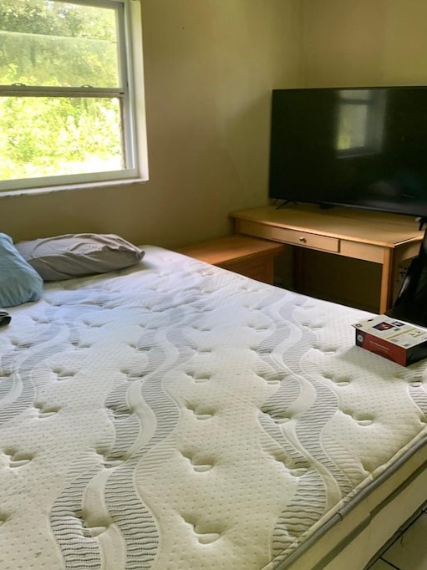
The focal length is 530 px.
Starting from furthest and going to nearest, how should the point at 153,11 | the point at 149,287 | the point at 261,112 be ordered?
the point at 261,112 > the point at 153,11 > the point at 149,287

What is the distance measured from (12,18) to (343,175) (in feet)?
6.75

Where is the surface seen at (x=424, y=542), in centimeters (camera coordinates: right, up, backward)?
(72, -89, -182)

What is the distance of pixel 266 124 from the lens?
12.1ft

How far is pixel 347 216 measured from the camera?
3.44 metres

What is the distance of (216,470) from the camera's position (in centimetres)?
120

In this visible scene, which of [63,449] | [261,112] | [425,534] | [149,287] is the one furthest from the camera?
[261,112]

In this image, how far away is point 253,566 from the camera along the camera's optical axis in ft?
3.19

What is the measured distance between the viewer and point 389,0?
10.5 ft

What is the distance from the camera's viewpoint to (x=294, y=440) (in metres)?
1.30

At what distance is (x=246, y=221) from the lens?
11.6 ft

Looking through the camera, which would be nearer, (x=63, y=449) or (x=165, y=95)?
(x=63, y=449)

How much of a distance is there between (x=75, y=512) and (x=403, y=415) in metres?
0.85

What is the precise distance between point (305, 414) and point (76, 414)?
0.61m

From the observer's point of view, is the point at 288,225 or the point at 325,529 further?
the point at 288,225

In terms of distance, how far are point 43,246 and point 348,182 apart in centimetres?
189

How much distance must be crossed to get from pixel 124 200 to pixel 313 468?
2.23 m

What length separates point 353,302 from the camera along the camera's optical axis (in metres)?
3.81

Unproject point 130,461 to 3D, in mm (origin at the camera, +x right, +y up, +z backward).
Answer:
(-192, -411, -1243)

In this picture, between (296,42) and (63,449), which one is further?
(296,42)

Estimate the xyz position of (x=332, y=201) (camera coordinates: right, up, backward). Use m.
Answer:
(0.78, 0.55, -3.38)

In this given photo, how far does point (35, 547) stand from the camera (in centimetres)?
100

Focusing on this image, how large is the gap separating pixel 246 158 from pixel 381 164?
0.95m
